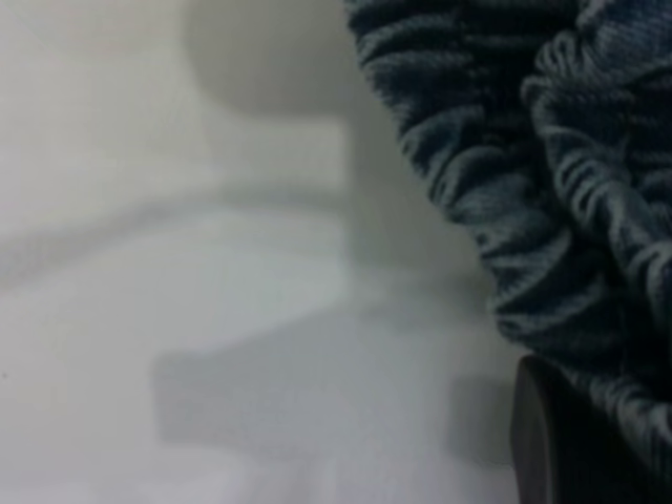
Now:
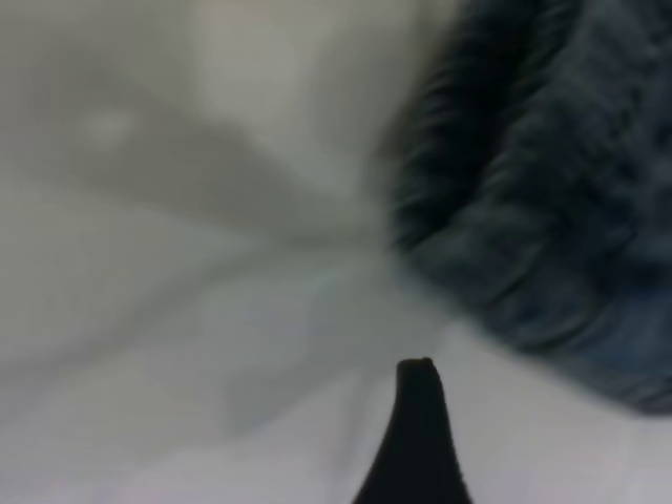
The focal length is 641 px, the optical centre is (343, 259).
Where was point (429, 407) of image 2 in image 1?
on the gripper
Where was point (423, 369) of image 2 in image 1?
on the gripper
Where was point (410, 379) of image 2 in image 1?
on the gripper
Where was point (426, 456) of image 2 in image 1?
on the gripper
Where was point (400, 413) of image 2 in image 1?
on the gripper
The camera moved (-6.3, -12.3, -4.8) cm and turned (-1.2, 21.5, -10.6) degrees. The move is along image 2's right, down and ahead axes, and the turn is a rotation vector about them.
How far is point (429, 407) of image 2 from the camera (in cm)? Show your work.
Match in image 1: it moves with the camera, so can't triangulate
Depth: about 10.5 cm
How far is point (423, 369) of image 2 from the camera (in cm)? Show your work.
Match in image 1: it moves with the camera, so can't triangulate
Depth: about 12.1 cm
